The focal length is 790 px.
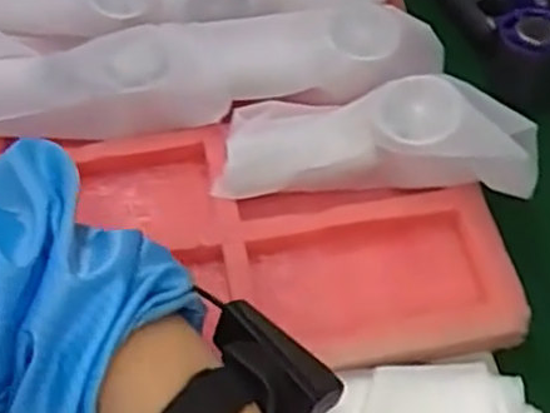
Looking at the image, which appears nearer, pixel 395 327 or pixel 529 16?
pixel 395 327

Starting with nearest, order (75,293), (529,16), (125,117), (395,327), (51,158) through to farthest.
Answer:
1. (75,293)
2. (51,158)
3. (395,327)
4. (125,117)
5. (529,16)

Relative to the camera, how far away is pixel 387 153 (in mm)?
517

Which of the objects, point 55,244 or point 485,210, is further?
point 485,210

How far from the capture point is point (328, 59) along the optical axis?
54.1 cm

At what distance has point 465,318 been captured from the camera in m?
0.483

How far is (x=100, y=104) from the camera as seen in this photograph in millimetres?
523

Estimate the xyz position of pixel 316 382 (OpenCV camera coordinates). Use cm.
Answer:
(2.0, 8.6, 39.9)

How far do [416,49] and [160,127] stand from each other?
0.186 m

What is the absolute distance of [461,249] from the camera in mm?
516

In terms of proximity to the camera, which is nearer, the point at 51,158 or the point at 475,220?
the point at 51,158

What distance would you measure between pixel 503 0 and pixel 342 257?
0.871 ft

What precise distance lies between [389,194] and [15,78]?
0.868 feet

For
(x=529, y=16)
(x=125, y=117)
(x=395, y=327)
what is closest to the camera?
(x=395, y=327)

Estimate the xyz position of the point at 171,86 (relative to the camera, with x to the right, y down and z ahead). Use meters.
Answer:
(-0.068, -0.079, 0.517)

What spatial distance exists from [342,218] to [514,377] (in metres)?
0.139

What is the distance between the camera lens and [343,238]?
20.46 inches

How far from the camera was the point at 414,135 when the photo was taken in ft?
1.612

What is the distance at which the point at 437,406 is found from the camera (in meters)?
0.441

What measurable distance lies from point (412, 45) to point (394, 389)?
0.238 metres

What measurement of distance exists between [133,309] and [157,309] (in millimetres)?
18

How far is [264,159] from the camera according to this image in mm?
515

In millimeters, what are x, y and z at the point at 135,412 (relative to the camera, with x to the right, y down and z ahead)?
(-67, 99, 389)
